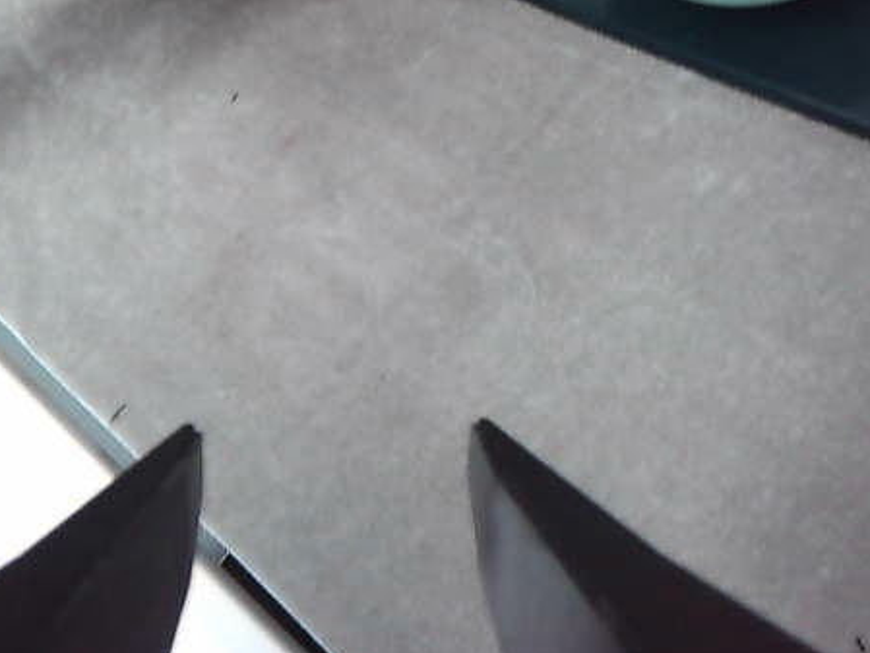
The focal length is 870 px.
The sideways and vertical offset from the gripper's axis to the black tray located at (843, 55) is 0.19 meters to the right and 0.02 meters up.
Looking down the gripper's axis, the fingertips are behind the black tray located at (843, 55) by 0.22 meters.
